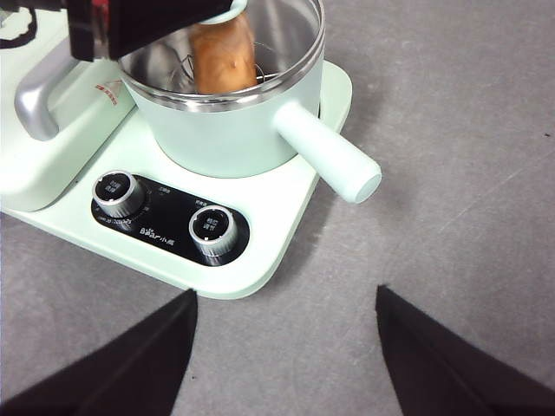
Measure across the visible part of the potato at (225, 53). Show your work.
Physical span ≈ 4.5 cm
Edges: (193, 57), (253, 50)
Span in pixels = √((253 - 193)² + (57 - 50)²) = 60 px
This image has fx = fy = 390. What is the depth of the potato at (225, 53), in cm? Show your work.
Distance from the camera = focal length × physical span / span in pixels = 390 × 4.5 / 60 = 29.2 cm
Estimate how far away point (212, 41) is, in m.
0.279
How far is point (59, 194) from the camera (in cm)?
31.8
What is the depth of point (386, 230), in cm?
36.0
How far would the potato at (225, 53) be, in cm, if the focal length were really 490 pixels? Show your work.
Distance from the camera = focal length × physical span / span in pixels = 490 × 4.5 / 60 = 36.8 cm
